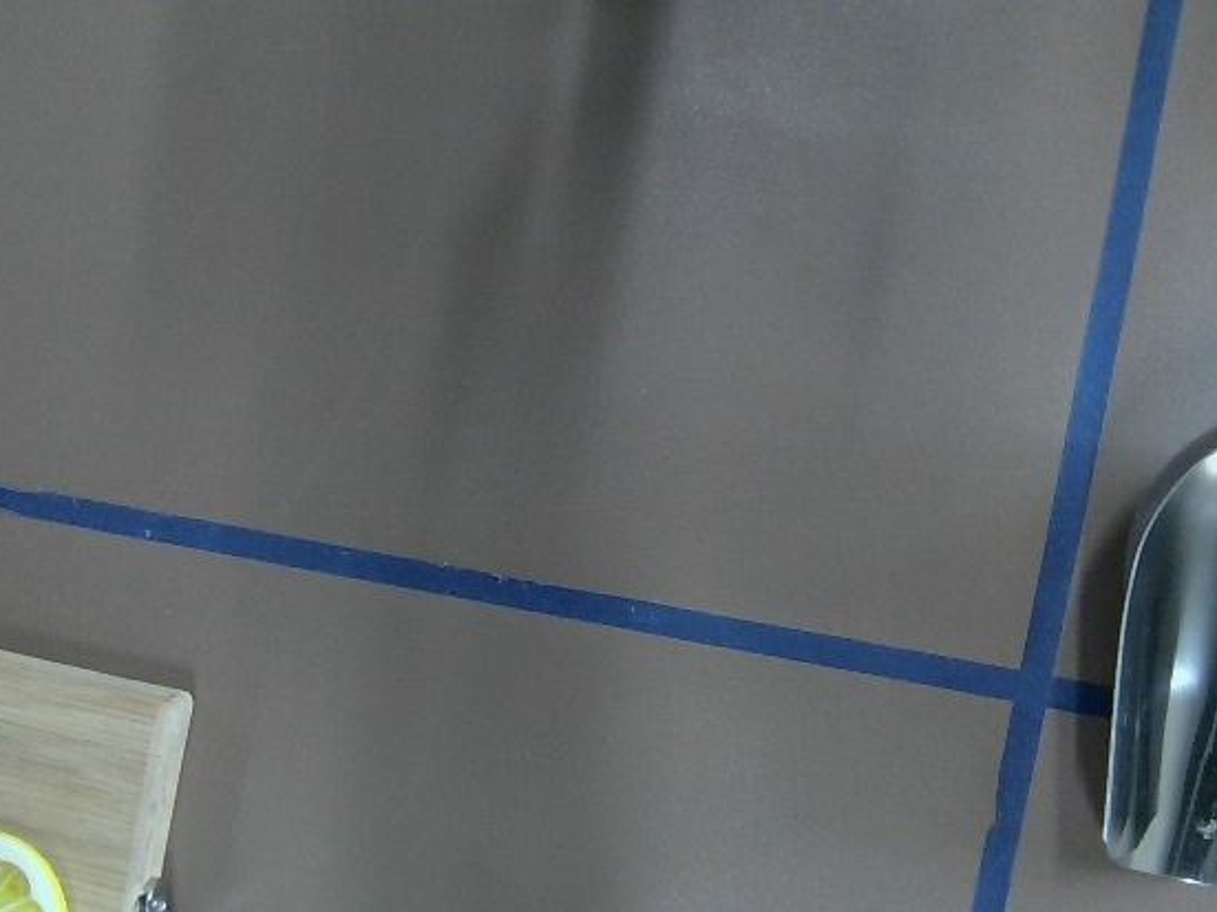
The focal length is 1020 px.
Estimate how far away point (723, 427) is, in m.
0.323
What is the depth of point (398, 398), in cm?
33.2
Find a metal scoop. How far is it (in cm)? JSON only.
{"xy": [1196, 687], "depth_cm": 29.4}
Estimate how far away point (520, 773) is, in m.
0.331
